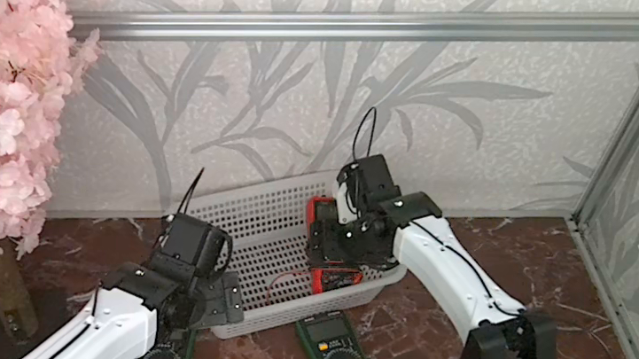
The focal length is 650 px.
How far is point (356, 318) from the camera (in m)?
1.09
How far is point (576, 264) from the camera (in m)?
1.17
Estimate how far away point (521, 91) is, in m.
1.07
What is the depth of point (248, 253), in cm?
116.7
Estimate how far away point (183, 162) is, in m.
1.19
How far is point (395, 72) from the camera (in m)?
1.05
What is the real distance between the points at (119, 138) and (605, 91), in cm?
82.1
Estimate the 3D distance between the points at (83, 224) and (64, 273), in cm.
12.1
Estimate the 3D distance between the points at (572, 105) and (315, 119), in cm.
43.2
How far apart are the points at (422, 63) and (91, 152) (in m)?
0.58
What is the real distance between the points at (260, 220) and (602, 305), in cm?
60.8
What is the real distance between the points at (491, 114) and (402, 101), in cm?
15.8
